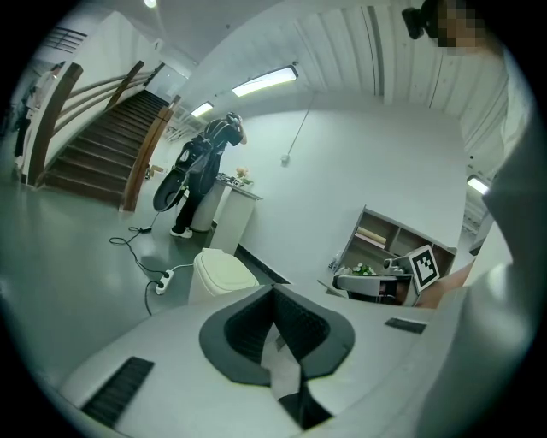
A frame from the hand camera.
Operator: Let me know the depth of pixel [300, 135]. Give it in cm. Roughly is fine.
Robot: Depth: 150 cm.
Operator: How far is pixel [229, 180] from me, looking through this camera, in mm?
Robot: Around 1431 mm.
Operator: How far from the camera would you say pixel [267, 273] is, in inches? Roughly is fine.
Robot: Roughly 56 in from the viewpoint.
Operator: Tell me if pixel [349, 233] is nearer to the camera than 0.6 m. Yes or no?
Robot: no
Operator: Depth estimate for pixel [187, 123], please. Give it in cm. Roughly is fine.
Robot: Close to 343 cm.
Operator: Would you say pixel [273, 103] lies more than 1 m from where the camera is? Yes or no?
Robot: yes
